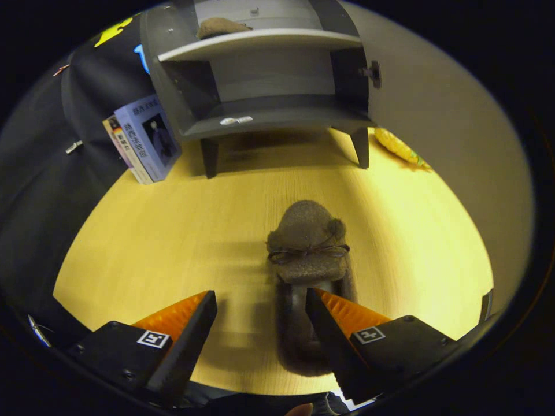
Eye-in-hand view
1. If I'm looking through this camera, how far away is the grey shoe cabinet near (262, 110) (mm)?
approx. 335 millimetres
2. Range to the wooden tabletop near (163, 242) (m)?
approx. 0.272 metres
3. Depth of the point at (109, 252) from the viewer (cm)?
approx. 26.0 centimetres
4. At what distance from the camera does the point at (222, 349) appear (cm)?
approx. 15.1 centimetres
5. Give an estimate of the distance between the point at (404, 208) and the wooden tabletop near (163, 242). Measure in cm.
approx. 41.3 centimetres
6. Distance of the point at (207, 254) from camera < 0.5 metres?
yes
